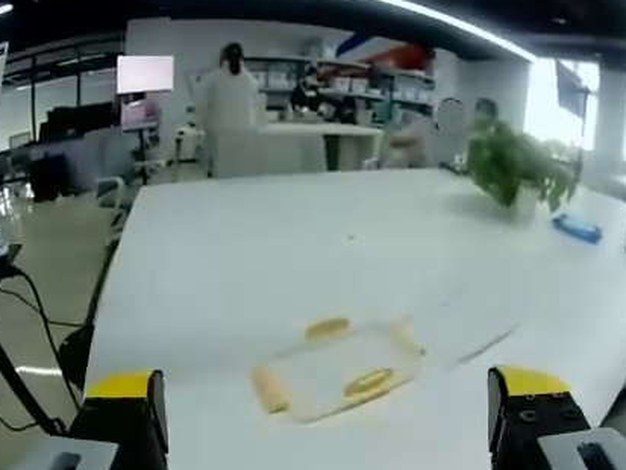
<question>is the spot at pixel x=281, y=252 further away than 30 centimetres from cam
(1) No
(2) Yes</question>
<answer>2</answer>
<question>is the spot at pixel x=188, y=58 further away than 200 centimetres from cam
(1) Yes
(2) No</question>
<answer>1</answer>
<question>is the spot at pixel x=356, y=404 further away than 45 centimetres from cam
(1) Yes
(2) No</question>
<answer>2</answer>
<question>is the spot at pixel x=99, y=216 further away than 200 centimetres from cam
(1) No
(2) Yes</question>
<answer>2</answer>
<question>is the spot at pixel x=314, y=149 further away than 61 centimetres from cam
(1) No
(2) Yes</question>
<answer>2</answer>
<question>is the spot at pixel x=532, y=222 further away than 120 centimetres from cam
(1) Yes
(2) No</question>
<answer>2</answer>
